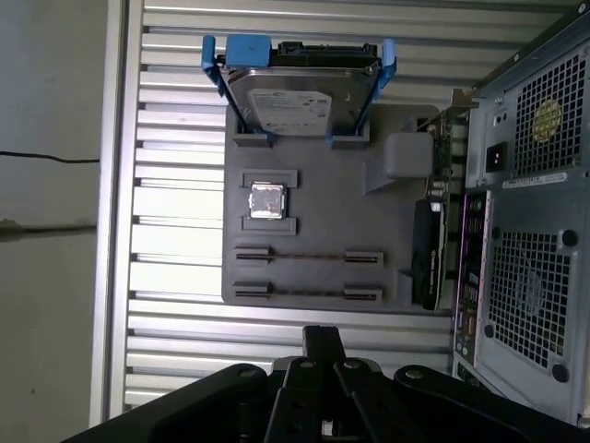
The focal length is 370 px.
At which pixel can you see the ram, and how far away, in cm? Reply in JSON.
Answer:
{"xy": [324, 257], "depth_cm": 36.5}

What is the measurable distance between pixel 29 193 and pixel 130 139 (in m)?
1.113

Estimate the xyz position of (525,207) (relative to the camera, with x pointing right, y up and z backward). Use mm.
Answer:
(168, 13, -263)

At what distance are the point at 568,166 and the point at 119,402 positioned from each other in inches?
17.91

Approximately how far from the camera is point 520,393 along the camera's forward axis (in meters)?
0.257

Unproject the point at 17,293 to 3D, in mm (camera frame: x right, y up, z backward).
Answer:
(-930, -226, -1206)

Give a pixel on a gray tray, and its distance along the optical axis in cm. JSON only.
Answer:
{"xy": [323, 184], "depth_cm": 36.6}

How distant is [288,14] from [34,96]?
49.01 inches

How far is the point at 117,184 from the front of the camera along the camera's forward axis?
0.384 m

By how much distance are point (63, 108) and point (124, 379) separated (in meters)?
1.180

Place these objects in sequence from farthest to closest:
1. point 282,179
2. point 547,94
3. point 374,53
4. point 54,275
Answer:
point 54,275
point 282,179
point 547,94
point 374,53

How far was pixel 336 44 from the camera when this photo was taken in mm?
372

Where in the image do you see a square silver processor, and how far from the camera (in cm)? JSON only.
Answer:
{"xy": [266, 200], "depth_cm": 35.6}

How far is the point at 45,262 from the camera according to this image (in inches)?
47.40

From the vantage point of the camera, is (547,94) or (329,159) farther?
(329,159)

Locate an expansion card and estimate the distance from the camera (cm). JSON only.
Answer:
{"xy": [430, 268], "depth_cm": 29.7}

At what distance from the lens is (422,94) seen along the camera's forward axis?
37.1 cm

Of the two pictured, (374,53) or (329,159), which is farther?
(329,159)

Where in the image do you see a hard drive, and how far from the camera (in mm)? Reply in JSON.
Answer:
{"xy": [300, 93], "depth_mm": 253}

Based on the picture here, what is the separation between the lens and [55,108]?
1224mm

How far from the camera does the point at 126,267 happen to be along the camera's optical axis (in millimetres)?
378

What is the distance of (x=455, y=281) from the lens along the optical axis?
1.222 ft
